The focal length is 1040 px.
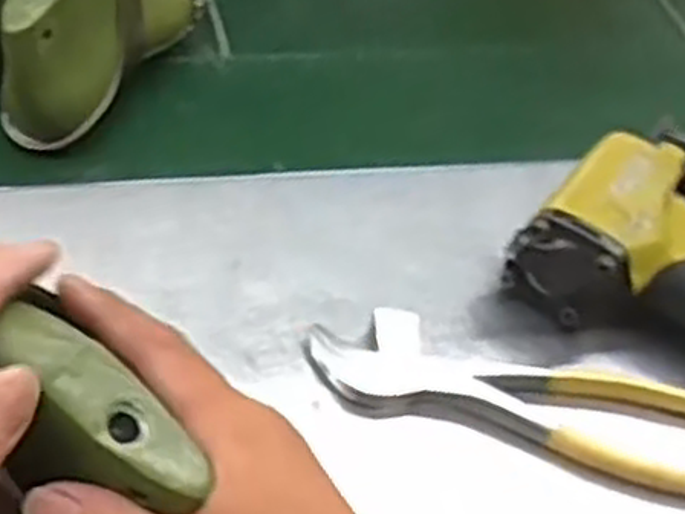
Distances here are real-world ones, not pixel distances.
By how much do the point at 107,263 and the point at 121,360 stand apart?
0.493 feet

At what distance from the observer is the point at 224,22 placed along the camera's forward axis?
2.276ft

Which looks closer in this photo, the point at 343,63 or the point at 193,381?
the point at 193,381

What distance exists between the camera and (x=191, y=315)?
1.531 ft

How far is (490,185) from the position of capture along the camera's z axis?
0.564 meters

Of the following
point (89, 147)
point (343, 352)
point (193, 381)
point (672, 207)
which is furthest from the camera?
point (89, 147)

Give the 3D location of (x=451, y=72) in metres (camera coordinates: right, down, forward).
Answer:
(0.067, -0.121, 0.754)

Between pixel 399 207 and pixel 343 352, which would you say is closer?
pixel 343 352

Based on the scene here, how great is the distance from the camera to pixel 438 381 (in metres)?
0.460

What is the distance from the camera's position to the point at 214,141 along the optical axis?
25.65 inches

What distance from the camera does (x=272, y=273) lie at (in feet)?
1.608

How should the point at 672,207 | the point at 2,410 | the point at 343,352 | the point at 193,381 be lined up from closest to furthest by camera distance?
1. the point at 2,410
2. the point at 193,381
3. the point at 343,352
4. the point at 672,207

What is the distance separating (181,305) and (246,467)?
15.7cm

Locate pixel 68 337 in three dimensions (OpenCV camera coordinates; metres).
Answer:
(-0.088, 0.025, 0.327)

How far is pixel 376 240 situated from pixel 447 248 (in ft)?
0.108

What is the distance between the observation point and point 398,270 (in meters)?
0.511

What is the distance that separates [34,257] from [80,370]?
0.042 metres

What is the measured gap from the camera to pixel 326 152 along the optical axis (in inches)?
27.87

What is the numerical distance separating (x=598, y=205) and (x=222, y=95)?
9.80 inches

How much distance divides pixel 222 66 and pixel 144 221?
0.636 ft

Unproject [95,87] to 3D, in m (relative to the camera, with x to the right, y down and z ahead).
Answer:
(-0.133, -0.092, 0.562)

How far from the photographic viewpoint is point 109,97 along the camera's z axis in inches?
22.58

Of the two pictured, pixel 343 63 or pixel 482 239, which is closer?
pixel 482 239
